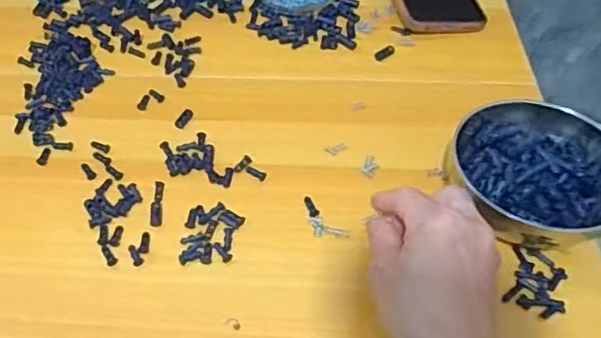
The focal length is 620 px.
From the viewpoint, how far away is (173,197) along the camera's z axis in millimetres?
465

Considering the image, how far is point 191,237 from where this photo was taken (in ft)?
1.458

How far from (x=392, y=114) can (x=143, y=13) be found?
26.1cm

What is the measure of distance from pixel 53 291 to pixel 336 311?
7.60 inches

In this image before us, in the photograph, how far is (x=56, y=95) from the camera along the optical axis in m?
0.522

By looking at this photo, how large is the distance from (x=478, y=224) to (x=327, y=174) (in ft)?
0.449

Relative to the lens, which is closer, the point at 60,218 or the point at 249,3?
the point at 60,218

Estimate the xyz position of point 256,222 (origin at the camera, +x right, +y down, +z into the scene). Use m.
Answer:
(-0.034, 0.039, 0.460)

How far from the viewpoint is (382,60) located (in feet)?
1.933

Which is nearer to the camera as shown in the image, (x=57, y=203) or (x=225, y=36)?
(x=57, y=203)

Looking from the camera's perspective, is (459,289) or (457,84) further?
(457,84)

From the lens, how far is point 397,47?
0.601 m

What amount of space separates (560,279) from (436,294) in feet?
0.443

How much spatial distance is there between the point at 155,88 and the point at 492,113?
0.270 meters

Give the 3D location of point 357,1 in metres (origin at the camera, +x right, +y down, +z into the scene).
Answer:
(0.052, -0.165, 0.635)

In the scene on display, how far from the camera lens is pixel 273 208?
0.468 metres

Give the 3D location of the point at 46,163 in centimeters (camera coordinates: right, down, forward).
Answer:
(-20.7, -0.5, 47.5)

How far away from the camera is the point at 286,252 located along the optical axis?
0.445 m

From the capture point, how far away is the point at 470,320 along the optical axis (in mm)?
362

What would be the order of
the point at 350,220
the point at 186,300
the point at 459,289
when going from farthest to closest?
the point at 350,220, the point at 186,300, the point at 459,289

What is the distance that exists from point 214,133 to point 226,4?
0.175 metres

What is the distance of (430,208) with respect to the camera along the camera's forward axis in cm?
39.0

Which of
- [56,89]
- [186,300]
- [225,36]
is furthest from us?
[225,36]
